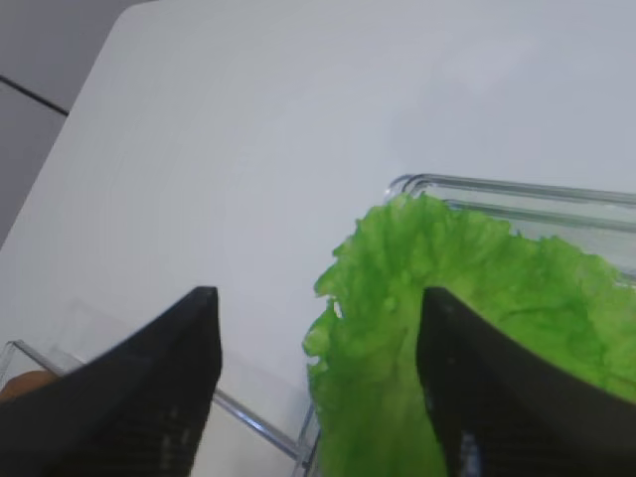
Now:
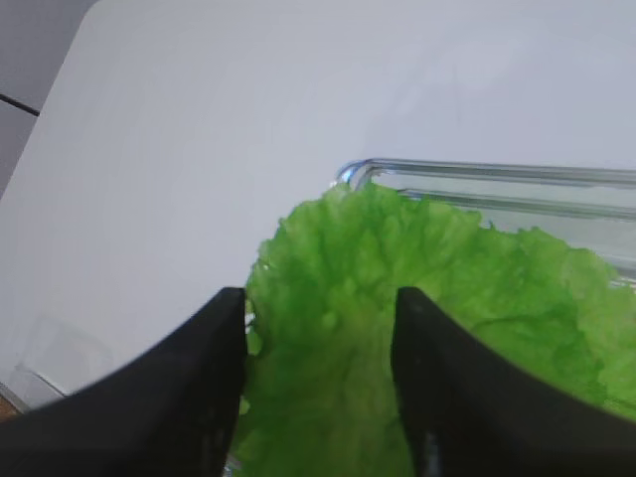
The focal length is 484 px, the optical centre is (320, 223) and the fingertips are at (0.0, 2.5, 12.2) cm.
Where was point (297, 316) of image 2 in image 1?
[367, 298]
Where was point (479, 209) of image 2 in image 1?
[509, 219]
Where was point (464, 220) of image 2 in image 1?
[496, 228]
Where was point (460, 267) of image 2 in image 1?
[492, 266]
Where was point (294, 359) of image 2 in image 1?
[363, 332]
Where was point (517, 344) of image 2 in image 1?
[537, 330]
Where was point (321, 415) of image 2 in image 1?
[381, 379]
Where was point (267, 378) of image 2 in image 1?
[346, 344]
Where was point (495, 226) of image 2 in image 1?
[521, 233]
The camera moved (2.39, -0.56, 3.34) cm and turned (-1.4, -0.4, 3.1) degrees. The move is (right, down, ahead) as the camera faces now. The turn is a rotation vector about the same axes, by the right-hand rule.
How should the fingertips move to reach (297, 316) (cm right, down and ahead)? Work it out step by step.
Same point in image 1: (367, 298)
Lens distortion: small
Corrected for the turn = (367, 298) rotated by (1.4, 0.4, -3.1) degrees = (374, 283)
Parallax in x = 374 − 297 = 77 px
Pixels from centre = 374 − 320 = 54 px
Depth = (focal length × move right − pixels from centre × move ahead) / parallax = (484 × 2.39 − 54 × 3.34) / 77 = (1156.76 − 180.36) / 77 = 976.4 / 77 = 12.7 cm
Right of the camera = (x − centre x) × depth / focal length = (297 − 320) × 12.7 / 484 = -0.6 cm
Down from the camera = (y − centre y) × depth / focal length = (316 − 223) × 12.7 / 484 = 2.4 cm
Offset = (right, down, depth) − fingertips = (-0.6, 2.4, 12.7) − (0.0, 2.5, 12.2) = (-0.6, -0.1, 0.5) cm
Between the fingers? yes
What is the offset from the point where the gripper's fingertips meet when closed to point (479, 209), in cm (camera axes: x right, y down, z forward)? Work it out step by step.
Same point in image 1: (509, 219)
Lens distortion: small
Corrected for the turn = (509, 219) rotated by (1.4, 0.4, -3.1) degrees = (512, 197)
Parallax in x = 512 − 479 = 33 px
Pixels from centre = 512 − 320 = 192 px
Depth = (focal length × move right − pixels from centre × move ahead) / parallax = (484 × 2.39 − 192 × 3.34) / 33 = (1156.76 − 641.28) / 33 = 515.48 / 33 = 15.6 cm
Right of the camera = (x − centre x) × depth / focal length = (479 − 320) × 15.6 / 484 = 5.1 cm
Down from the camera = (y − centre y) × depth / focal length = (209 − 223) × 15.6 / 484 = -0.5 cm
Offset = (right, down, depth) − fingertips = (5.1, -0.5, 15.6) − (0.0, 2.5, 12.2) = (5.1, -3.0, 3.4) cm
Between the fingers? no
